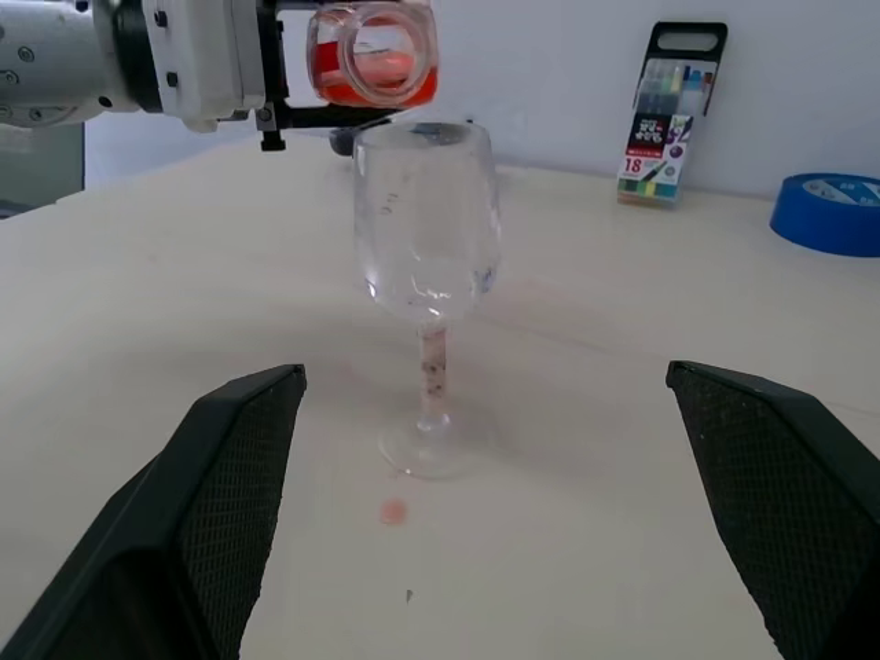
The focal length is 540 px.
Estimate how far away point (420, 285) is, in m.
0.252
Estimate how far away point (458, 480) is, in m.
0.292
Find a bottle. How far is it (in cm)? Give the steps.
Position in the image: (371, 48)
Endpoints: (308, 54), (436, 54)
Apparent span = 436 - 308 = 128 px
Actual span ≈ 6.1 cm
Depth = focal length * actual span / apparent span = 540 * 6.1 / 128 = 25.7 cm
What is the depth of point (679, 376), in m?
0.102
